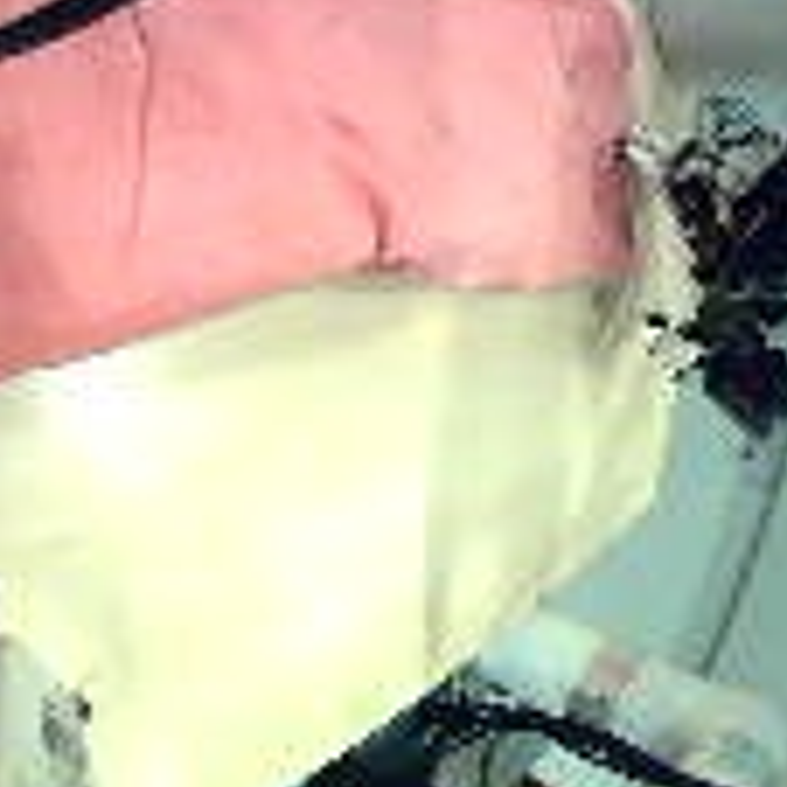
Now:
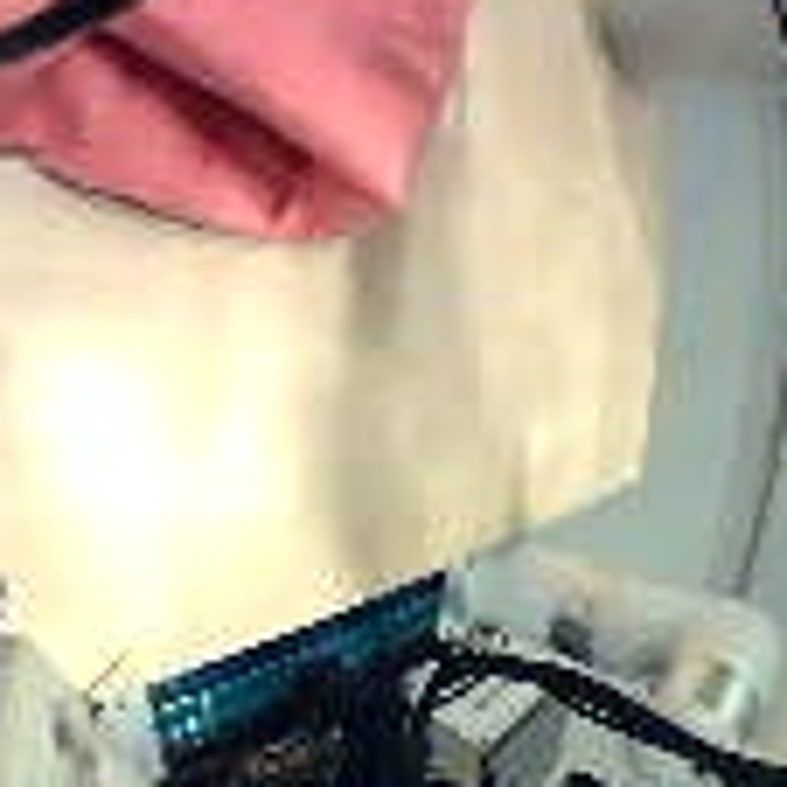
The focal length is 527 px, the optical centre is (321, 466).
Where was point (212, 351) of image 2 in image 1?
[202, 572]
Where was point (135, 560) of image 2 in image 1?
[144, 780]
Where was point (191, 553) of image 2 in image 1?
[201, 755]
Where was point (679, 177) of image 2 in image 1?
hidden
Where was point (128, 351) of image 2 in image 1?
[100, 606]
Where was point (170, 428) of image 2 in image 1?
[163, 662]
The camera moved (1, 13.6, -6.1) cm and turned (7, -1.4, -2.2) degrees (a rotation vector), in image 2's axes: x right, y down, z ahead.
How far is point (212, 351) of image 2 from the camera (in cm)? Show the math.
In image 1: (202, 572)
Lens distortion: small
Corrected for the turn = (202, 572) rotated by (-7, 1.4, 2.2) degrees = (207, 636)
Disparity in y = 636 - 351 = 285 px
Pixels from centre = 636 - 466 = 170 px
Depth = (focal length × move down - pixels from centre × move ahead) / disparity = (527 × 13.6 - 170 × (-6.1)) / 285 = (7167.2 - (-1037)) / 285 = 8204.2 / 285 = 28.8 cm
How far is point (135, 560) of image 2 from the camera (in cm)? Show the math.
In image 1: (144, 780)
Lens distortion: too large to triangulate
Depth ≈ 28.4 cm
